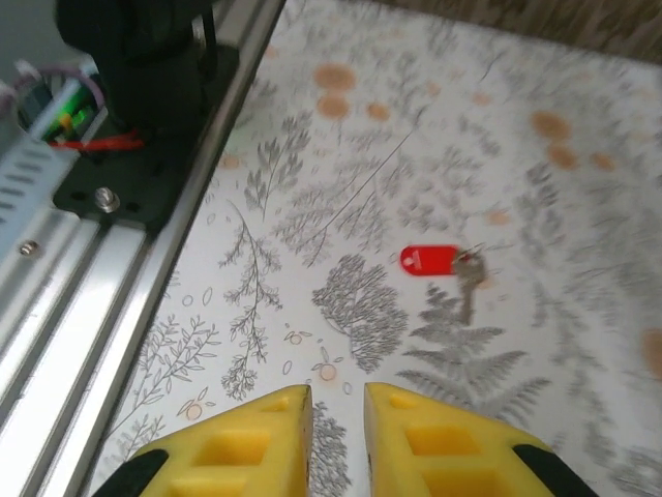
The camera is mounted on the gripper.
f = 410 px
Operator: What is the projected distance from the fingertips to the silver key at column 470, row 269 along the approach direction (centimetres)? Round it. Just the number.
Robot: 17
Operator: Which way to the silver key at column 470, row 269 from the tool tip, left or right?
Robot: right
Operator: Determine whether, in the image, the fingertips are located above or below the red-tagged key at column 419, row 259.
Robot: below
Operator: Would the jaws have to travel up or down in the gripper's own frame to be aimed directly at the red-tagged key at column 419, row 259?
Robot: down
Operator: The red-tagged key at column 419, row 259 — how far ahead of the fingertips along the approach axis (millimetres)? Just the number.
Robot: 172
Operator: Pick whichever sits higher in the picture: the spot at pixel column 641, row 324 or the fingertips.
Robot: the spot at pixel column 641, row 324
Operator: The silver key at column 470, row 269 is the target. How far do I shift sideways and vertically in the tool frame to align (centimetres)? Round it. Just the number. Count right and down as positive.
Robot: [+9, +6]
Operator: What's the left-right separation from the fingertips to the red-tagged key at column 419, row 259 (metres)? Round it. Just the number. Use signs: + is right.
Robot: +0.06
